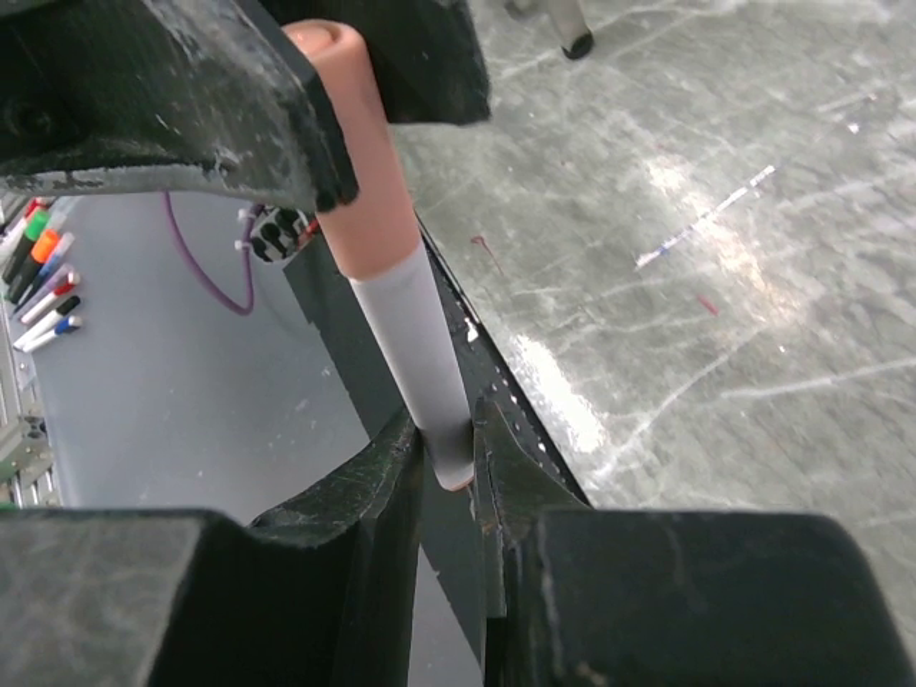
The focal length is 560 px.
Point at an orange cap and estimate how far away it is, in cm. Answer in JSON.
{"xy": [49, 239], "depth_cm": 69.0}
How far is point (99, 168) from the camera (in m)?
0.081
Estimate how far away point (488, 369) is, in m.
0.405
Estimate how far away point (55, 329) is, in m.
0.654
